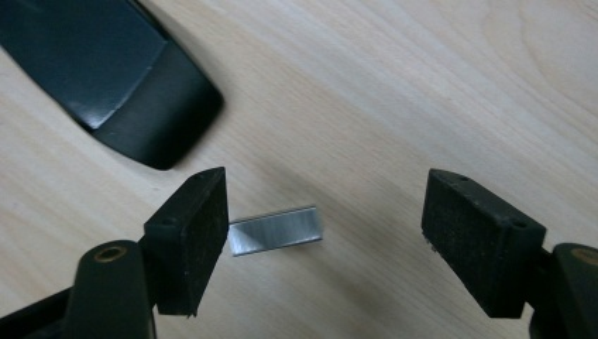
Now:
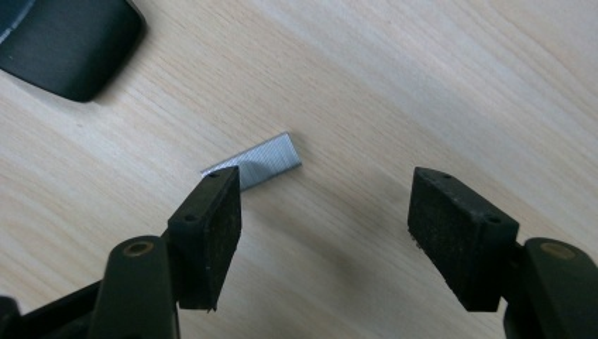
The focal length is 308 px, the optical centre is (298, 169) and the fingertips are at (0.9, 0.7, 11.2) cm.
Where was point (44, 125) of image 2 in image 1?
[124, 188]
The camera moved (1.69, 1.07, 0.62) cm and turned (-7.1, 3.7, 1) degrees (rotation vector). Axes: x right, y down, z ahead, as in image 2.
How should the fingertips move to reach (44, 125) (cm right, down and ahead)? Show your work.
Same point in image 1: (124, 188)
Lens distortion: small
Without the rotation = (124, 188) rotated by (7.1, -3.7, -1) degrees = (97, 153)
Parallax in x = 97 - 44 = 53 px
Pixels from centre = 97 - 298 = -201 px
Depth = (focal length × move right - pixels from centre × move ahead) / parallax = (308 × 1.69 - (-201) × 0.62) / 53 = (520.52 - (-124.62)) / 53 = 645.14 / 53 = 12.2 cm
Right of the camera ≈ -10.2 cm
Down from the camera ≈ -1.8 cm
Offset = (right, down, depth) - fingertips = (-10.2, -1.8, 12.2) - (0.9, 0.7, 11.2) = (-11.1, -2.5, 1.0) cm
Between the fingers? no
